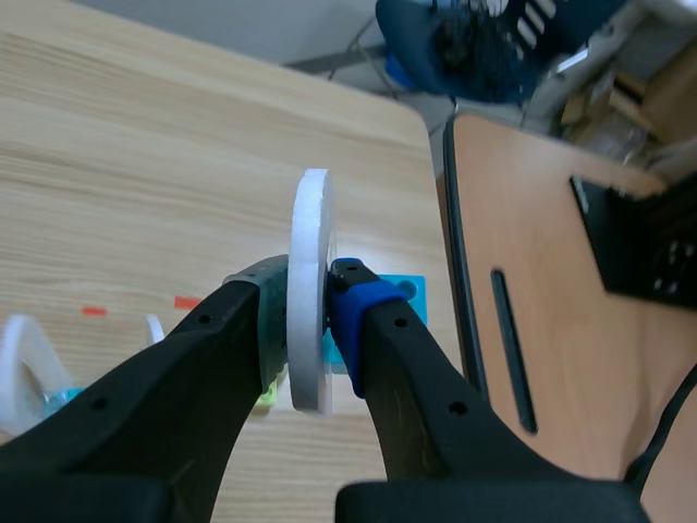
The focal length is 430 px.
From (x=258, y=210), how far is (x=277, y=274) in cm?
31.4

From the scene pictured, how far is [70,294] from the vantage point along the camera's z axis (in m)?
0.312

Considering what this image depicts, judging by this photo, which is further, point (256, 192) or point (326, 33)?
point (326, 33)

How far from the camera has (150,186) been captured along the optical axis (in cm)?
37.6

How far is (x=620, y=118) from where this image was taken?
6.240ft

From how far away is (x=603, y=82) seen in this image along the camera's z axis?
1.941m

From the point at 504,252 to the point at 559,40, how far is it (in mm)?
1124

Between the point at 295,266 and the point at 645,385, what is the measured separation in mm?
577

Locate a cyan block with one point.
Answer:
(407, 289)

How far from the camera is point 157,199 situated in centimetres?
37.4

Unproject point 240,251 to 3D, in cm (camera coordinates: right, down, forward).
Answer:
(-10.3, -0.7, 38.2)

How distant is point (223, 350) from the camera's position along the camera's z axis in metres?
0.083

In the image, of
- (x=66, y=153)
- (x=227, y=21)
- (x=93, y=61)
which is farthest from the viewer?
(x=227, y=21)

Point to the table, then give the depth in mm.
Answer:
[132, 143], 389 mm

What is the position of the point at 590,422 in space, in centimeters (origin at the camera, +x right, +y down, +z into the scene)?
(25.2, 17.4, 45.1)

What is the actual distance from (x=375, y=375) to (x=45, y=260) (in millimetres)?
327

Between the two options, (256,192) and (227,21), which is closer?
(256,192)

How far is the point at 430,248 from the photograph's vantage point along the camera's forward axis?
0.475 m

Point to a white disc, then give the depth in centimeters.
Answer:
[313, 233], 9.7 centimeters

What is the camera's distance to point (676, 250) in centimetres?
59.1
